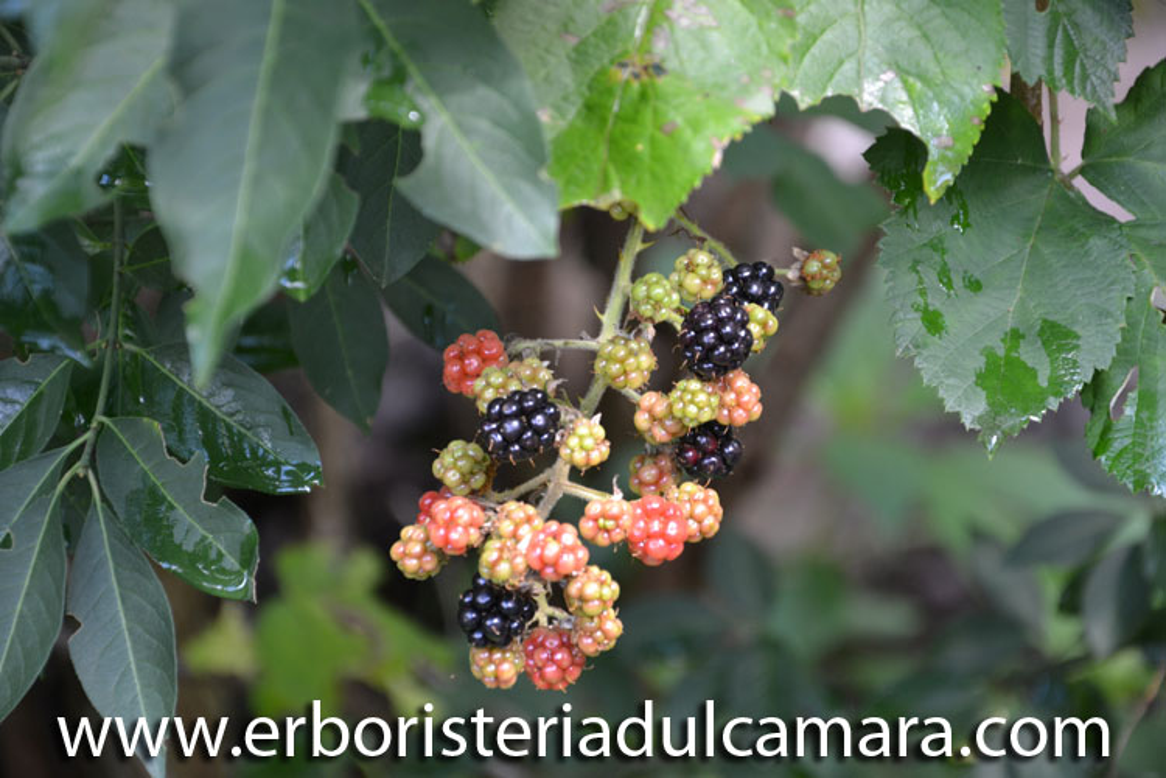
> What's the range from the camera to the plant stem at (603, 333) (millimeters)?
278 mm.
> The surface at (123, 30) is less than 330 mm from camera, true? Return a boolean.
True
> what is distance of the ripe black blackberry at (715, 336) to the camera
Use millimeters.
270 mm.
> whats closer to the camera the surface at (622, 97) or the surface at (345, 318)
The surface at (622, 97).
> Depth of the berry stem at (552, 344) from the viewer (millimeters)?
279 mm.
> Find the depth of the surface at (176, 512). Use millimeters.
281 mm.
